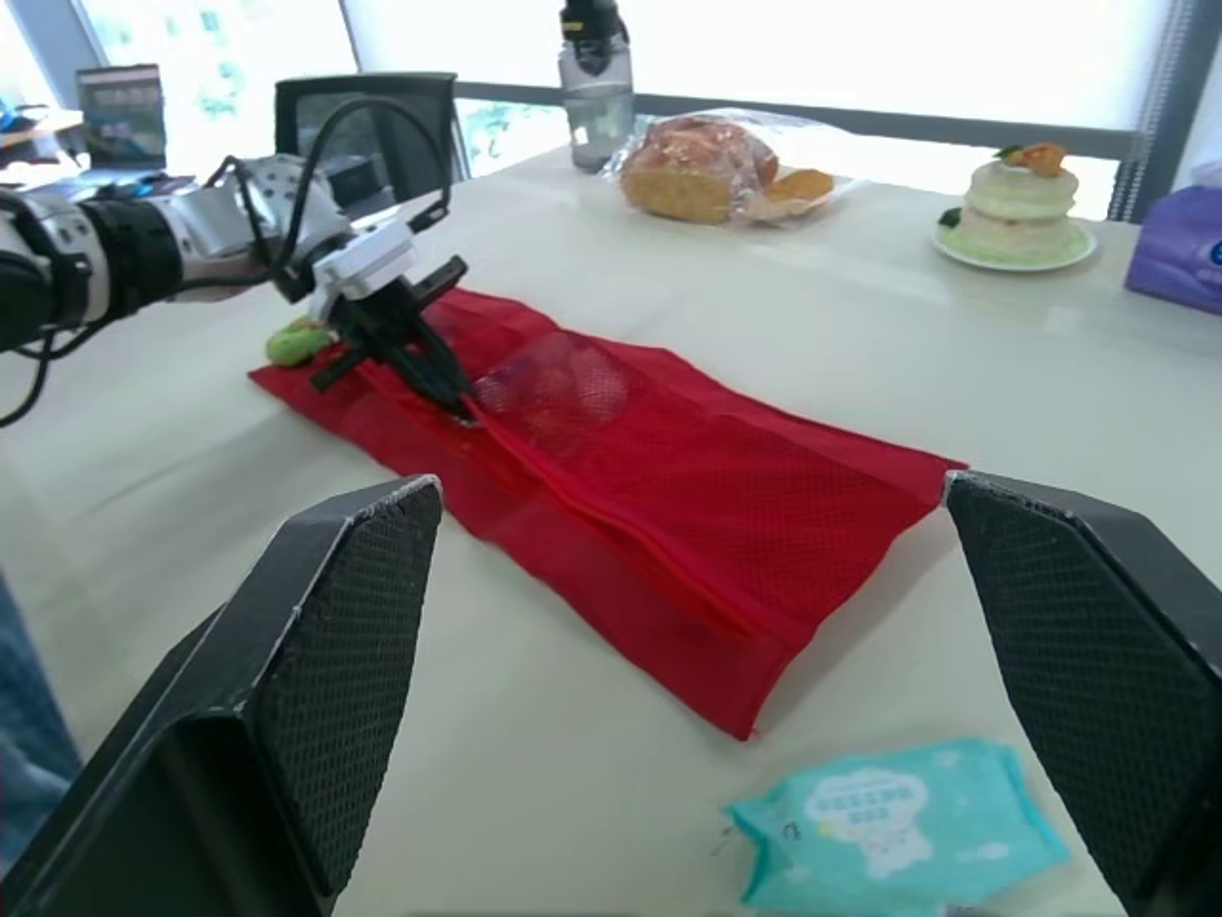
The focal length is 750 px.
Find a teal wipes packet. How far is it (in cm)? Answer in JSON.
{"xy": [919, 831], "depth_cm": 23.5}
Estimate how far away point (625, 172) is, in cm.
72.0
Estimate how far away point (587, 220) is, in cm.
74.2
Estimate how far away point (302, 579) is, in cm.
6.7
